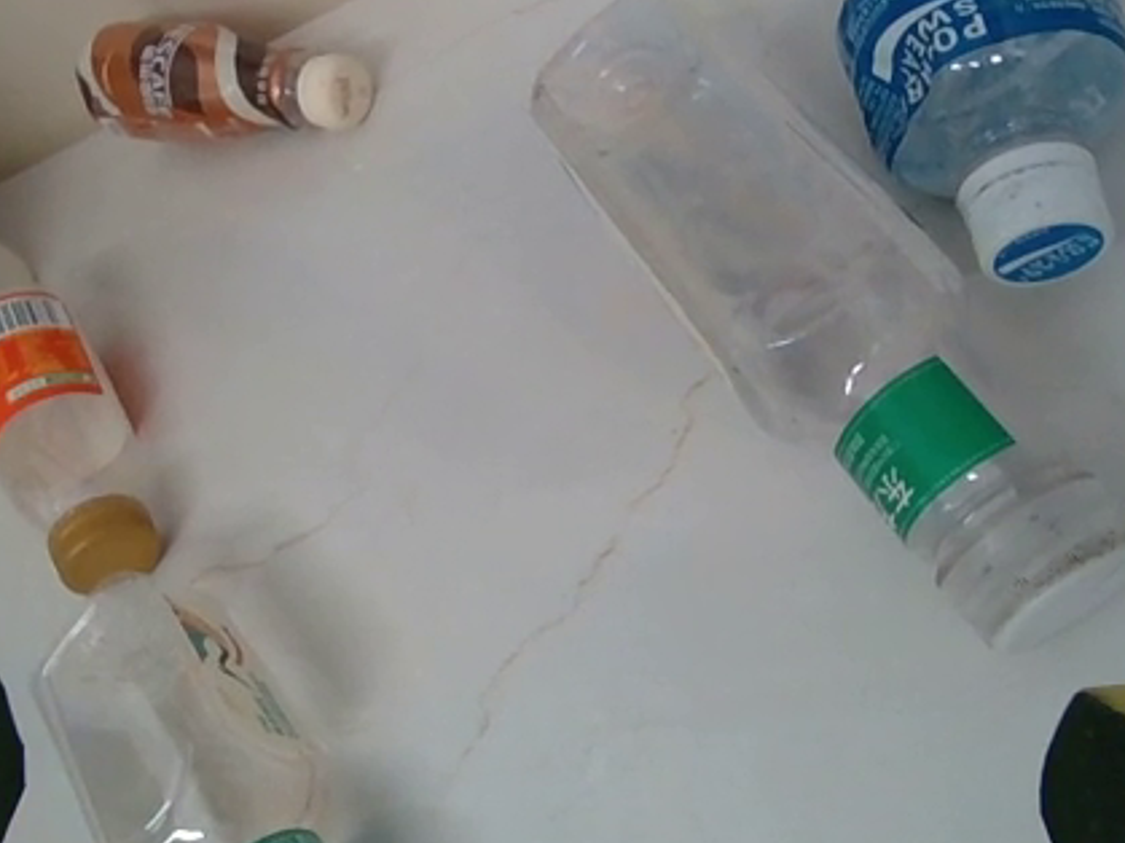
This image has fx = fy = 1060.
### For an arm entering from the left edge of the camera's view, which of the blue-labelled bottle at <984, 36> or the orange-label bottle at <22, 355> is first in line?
the orange-label bottle

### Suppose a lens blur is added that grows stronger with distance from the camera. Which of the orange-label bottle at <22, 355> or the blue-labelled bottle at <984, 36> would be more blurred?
the orange-label bottle

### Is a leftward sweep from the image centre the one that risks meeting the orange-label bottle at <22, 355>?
yes

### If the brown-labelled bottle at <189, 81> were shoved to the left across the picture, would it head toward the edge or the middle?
the edge

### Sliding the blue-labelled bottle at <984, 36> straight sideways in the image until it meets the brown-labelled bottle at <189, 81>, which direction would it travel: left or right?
left

